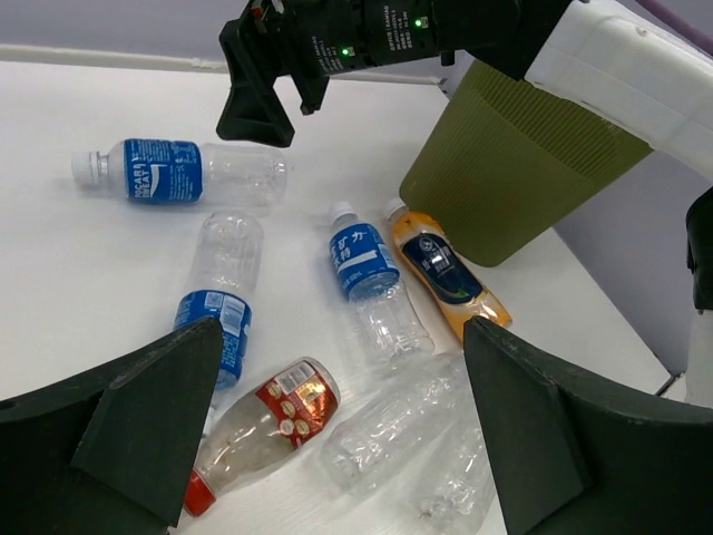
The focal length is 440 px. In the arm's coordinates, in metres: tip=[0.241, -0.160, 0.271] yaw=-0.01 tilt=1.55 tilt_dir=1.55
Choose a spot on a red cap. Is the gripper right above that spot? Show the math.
Red cap: pixel (198, 498)
Where the gripper would land: (224, 473)
Gap right in the image ~ -0.014 m
Gap up in the image ~ -0.017 m
Image right, in the arm's axes = (cos(yaw), sin(yaw)) = (cos(-0.01), sin(-0.01)) = (1.000, -0.010)
Image up, in the arm's axes = (-sin(yaw), cos(yaw)) = (0.010, 1.000)
Move = gap right * image right + gap up * image up = -0.014 * (1.000, -0.010) + (-0.017) * (0.010, 1.000) = (-0.014, -0.017) m
Target = tip + move = (0.241, -0.160) + (-0.014, -0.017) = (0.227, -0.177) m
Distance to move = sqrt((-0.014)**2 + (-0.017)**2) = 0.022 m
Lined up (within 0.02 m)? 0.022 >= 0.02, so no
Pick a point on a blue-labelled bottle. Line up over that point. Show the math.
Blue-labelled bottle: pixel (221, 283)
Where the gripper would land: (224, 473)
Gap right in the image ~ -0.033 m
Gap up in the image ~ 0.148 m
Image right, in the arm's axes = (cos(yaw), sin(yaw)) = (cos(-0.01), sin(-0.01)) = (1.000, -0.010)
Image up, in the arm's axes = (-sin(yaw), cos(yaw)) = (0.010, 1.000)
Move = gap right * image right + gap up * image up = -0.033 * (1.000, -0.010) + 0.148 * (0.010, 1.000) = (-0.032, 0.148) m
Target = tip + move = (0.241, -0.160) + (-0.032, 0.148) = (0.209, -0.012) m
Distance to move = sqrt((-0.032)**2 + 0.148**2) = 0.151 m
Lined up before moving (within 0.02 m)? 0.151 >= 0.02, so no
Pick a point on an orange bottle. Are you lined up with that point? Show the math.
Orange bottle: pixel (464, 298)
Where the gripper would land: (224, 473)
Gap right in the image ~ 0.235 m
Gap up in the image ~ 0.211 m
Image right, in the arm's axes = (cos(yaw), sin(yaw)) = (cos(-0.01), sin(-0.01)) = (1.000, -0.010)
Image up, in the arm's axes = (-sin(yaw), cos(yaw)) = (0.010, 1.000)
Move = gap right * image right + gap up * image up = 0.235 * (1.000, -0.010) + 0.211 * (0.010, 1.000) = (0.237, 0.209) m
Target = tip + move = (0.241, -0.160) + (0.237, 0.209) = (0.478, 0.049) m
Distance to move = sqrt(0.237**2 + 0.209**2) = 0.316 m
Lined up (within 0.02 m)? 0.316 >= 0.02, so no
